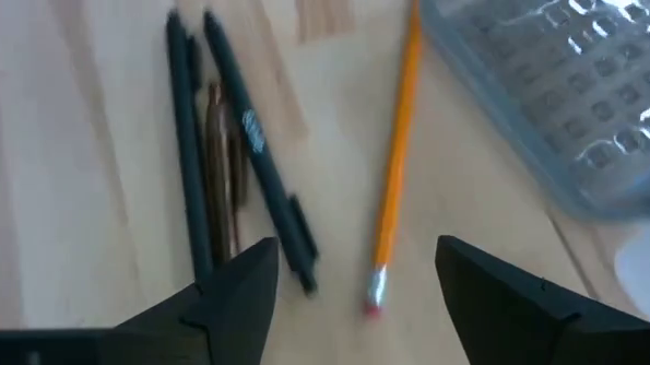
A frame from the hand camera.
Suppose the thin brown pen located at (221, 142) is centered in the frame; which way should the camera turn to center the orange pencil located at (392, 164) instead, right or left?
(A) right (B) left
(A)
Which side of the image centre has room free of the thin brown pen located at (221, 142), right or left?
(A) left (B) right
(B)
